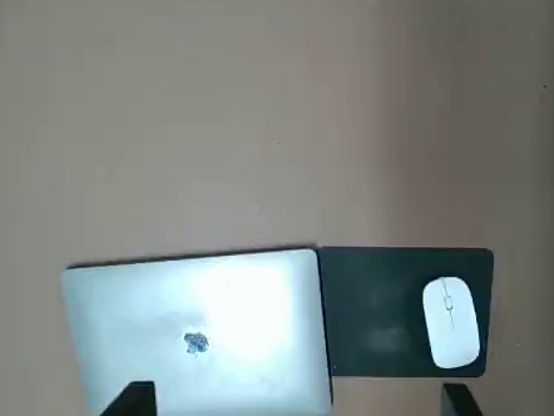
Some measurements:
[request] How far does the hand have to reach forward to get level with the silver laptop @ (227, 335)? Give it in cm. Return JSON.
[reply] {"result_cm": 40.7}
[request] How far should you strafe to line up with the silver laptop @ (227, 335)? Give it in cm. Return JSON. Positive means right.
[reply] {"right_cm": -11.8}
